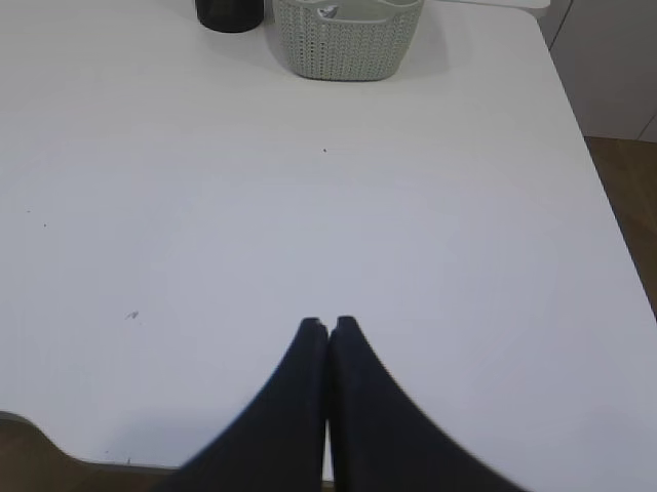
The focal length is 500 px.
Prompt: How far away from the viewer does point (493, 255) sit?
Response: Roughly 411 mm.

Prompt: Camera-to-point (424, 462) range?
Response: Roughly 64 mm.

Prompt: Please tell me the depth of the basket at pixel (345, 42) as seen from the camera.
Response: Roughly 496 mm.

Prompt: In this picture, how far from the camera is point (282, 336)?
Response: Roughly 355 mm.

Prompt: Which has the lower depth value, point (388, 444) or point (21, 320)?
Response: Point (388, 444).

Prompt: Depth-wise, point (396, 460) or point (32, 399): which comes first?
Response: Point (396, 460).

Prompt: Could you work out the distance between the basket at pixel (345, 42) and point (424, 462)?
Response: Roughly 480 mm.

